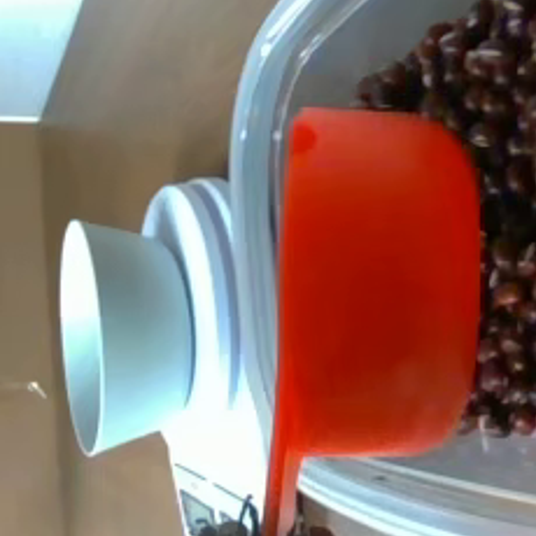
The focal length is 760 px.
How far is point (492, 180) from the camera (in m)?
0.158
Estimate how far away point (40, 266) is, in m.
1.174
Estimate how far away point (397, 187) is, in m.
0.105
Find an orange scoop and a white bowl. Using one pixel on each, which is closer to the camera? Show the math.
Orange scoop: at (378, 245), depth ~ 10.2 cm
White bowl: at (124, 301), depth ~ 34.3 cm
Depths: 10.2 < 34.3
Closer: orange scoop
